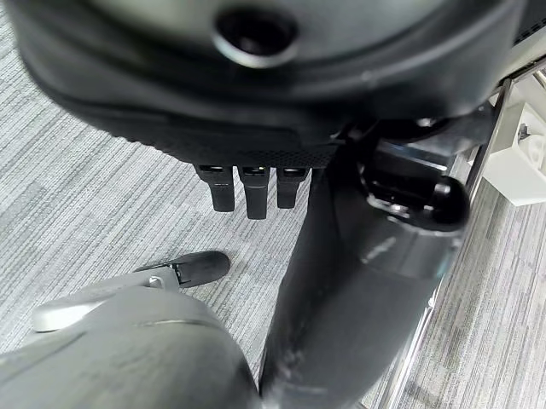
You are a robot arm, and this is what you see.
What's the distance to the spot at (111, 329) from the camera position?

12.1 cm.

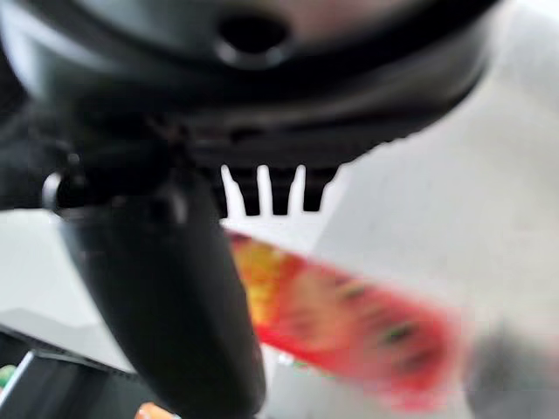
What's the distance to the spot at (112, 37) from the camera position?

4.4 cm.

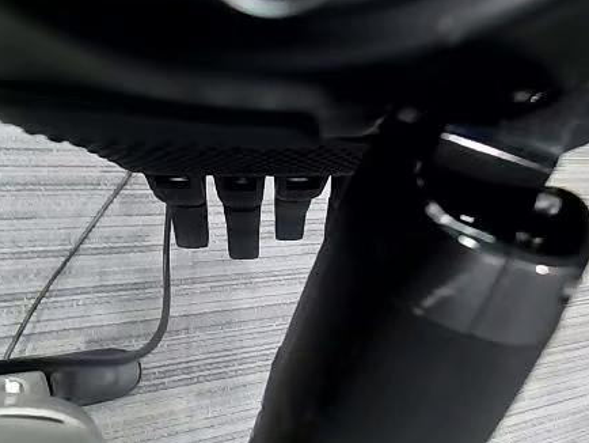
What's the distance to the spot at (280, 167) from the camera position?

8.7 cm.

